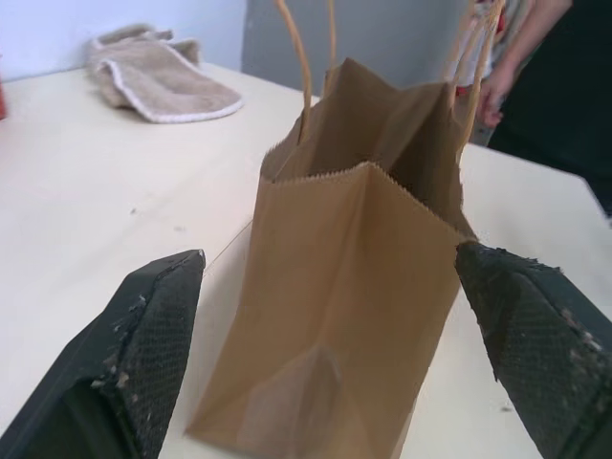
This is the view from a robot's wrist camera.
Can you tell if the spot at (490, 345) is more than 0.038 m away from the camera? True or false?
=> True.
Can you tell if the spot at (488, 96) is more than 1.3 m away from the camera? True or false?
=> False.
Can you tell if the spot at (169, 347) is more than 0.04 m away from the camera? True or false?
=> True.
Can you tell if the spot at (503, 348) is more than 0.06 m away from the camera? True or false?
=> True.
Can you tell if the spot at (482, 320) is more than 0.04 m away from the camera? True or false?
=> True.
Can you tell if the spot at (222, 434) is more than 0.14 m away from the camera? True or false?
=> True.
